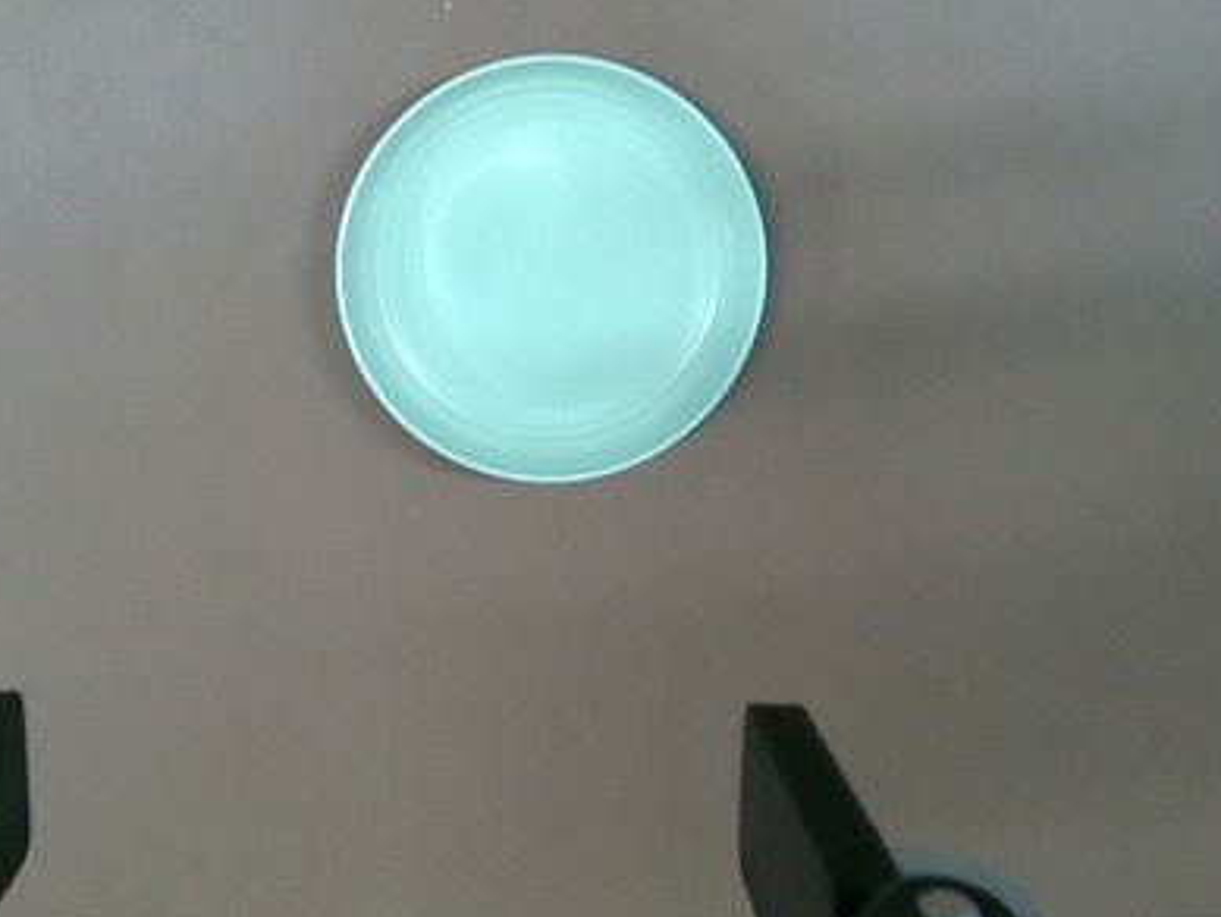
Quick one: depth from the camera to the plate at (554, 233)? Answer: That's 529 millimetres.
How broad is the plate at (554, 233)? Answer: That'd be about 181 millimetres.
